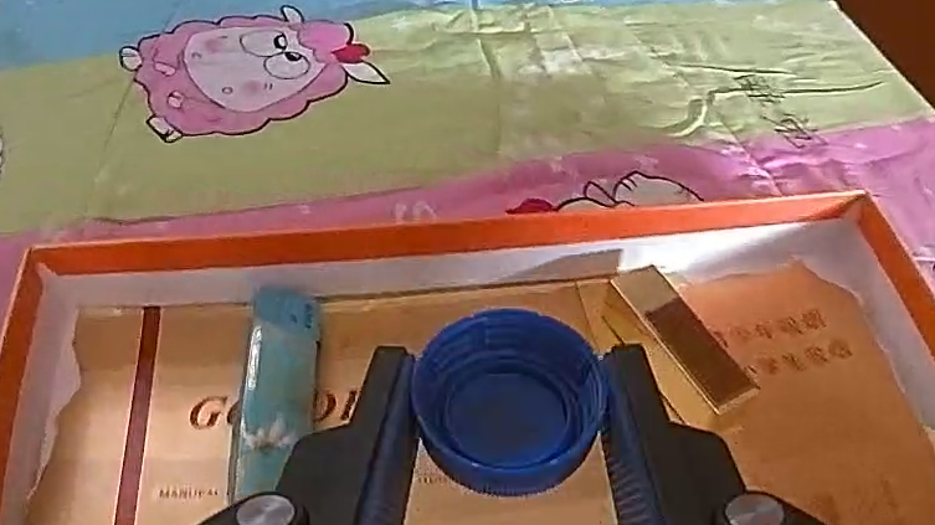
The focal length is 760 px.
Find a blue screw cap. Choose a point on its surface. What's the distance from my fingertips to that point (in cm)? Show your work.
Where the fingertips would meet: at (512, 370), depth: about 13.1 cm
Blue screw cap: at (507, 401), depth: about 12.1 cm
Forward = object depth - fingertip depth = 12.1 - 13.1 = -1.0 cm
Right of the fingertips: about -0.1 cm
Down from the fingertips: about 0.3 cm
Total distance = sqrt(forward^2 + right^2 + down^2) = sqrt((-1.0)^2 + (-0.1)^2 + 0.3^2) = 1.0 cm
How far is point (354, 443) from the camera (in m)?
0.10
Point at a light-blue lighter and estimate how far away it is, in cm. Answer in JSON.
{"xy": [275, 384], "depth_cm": 20.7}
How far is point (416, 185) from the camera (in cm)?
29.8
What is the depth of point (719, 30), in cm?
41.6
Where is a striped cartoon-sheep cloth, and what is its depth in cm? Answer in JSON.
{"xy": [520, 47], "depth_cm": 37.5}
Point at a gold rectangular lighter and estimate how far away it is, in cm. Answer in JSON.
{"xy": [674, 340], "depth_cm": 22.6}
